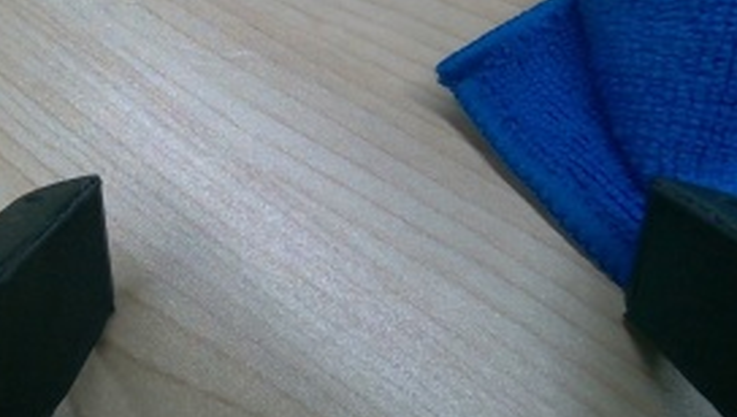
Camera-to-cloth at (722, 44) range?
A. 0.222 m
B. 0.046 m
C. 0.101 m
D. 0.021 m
C

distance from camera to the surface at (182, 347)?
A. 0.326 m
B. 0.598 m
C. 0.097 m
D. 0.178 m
C

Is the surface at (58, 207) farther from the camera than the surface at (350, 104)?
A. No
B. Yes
A

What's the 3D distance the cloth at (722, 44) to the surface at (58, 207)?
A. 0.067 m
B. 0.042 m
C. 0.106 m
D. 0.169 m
C

